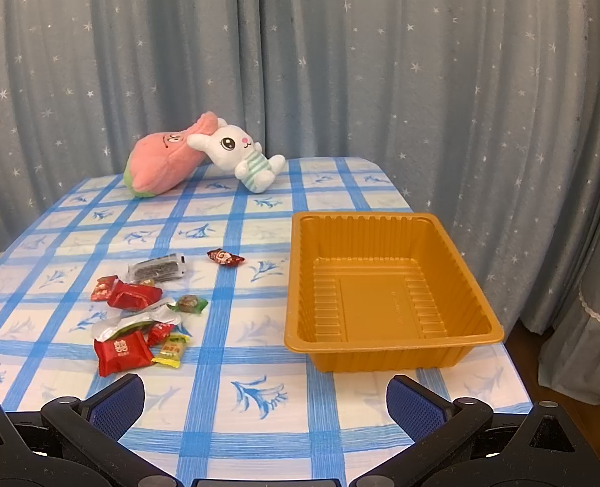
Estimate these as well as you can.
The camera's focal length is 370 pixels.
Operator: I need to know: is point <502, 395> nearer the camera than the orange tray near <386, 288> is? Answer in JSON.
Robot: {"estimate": true}
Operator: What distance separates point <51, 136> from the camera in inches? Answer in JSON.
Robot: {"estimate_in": 34.4}
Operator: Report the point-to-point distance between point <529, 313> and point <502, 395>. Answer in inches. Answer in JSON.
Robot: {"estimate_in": 50.6}
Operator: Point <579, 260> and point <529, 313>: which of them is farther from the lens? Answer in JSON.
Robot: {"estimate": "point <529, 313>"}
